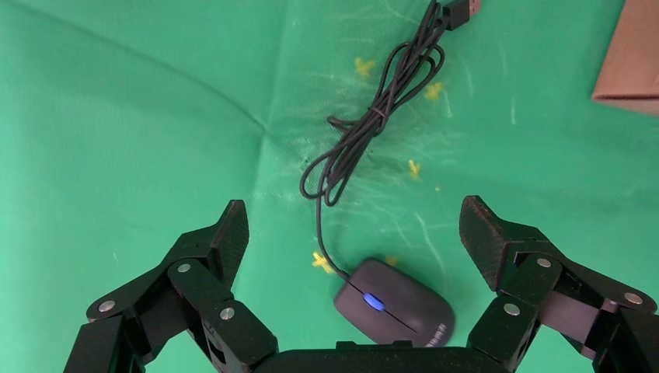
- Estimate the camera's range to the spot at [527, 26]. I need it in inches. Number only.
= 9.9
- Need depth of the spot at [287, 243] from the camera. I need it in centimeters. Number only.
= 26.4
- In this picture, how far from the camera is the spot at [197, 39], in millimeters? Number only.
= 216
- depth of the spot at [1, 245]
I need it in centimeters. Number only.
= 22.6
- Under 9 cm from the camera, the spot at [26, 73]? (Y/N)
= N
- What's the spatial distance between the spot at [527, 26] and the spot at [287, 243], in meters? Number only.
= 0.245
